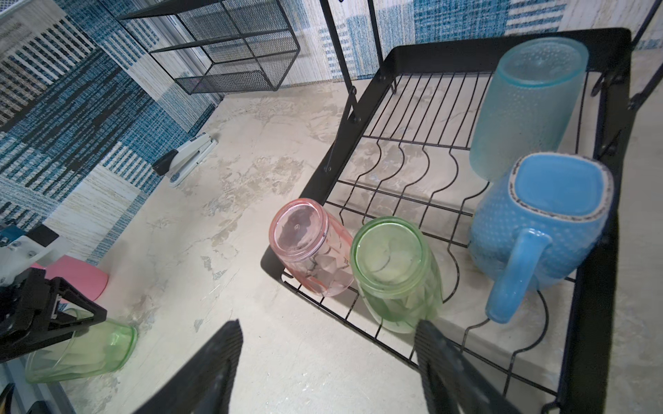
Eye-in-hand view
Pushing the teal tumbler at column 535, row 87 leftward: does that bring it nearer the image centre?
yes
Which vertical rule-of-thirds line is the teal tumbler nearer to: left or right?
right
